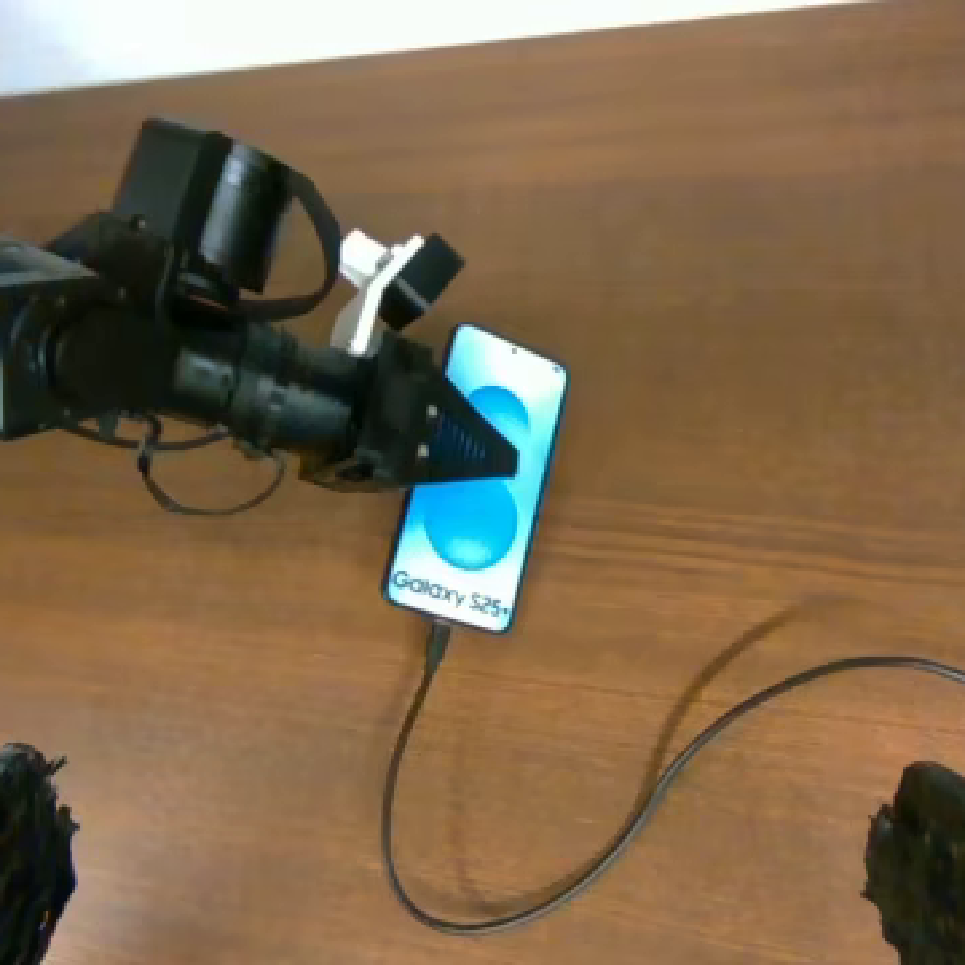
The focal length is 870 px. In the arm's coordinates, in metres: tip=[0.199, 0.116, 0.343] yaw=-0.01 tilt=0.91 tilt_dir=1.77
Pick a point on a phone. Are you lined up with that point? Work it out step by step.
Phone: pixel (470, 521)
Going straight down, the gripper lands at: (671, 879)
Gap right in the image ~ -0.088 m
Gap up in the image ~ 0.171 m
Image right, in the arm's axes = (cos(yaw), sin(yaw)) = (cos(-0.01), sin(-0.01)) = (1.000, -0.010)
Image up, in the arm's axes = (-sin(yaw), cos(yaw)) = (0.010, 1.000)
Move = gap right * image right + gap up * image up = -0.088 * (1.000, -0.010) + 0.171 * (0.010, 1.000) = (-0.086, 0.172) m
Goal = tip + move = (0.199, 0.116) + (-0.086, 0.172) = (0.113, 0.288) m
Length of the move = sqrt((-0.086)**2 + 0.172**2) = 0.192 m
Lined up (within 0.02 m)? 0.192 >= 0.02, so no
